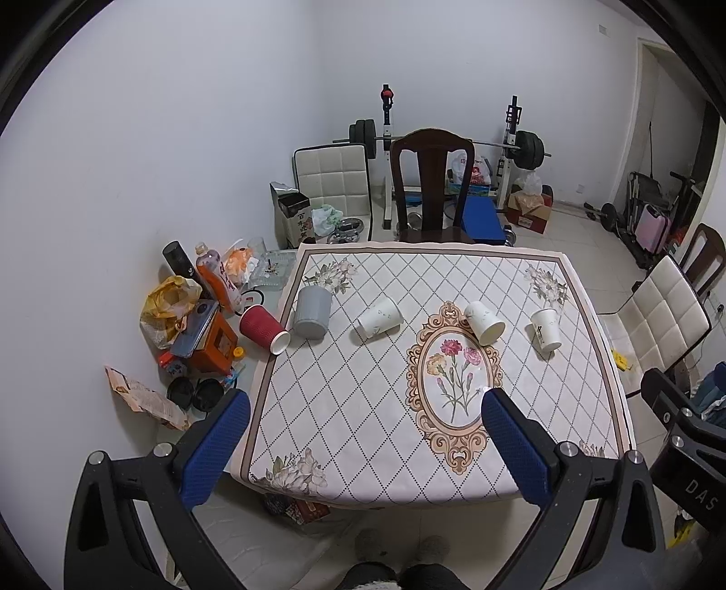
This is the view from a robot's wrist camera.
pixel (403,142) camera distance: 1.14 metres
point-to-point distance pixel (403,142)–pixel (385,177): 1.25 metres
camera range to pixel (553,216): 2.21 metres
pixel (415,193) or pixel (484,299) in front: pixel (484,299)
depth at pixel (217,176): 0.76 metres
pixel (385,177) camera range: 2.33 metres
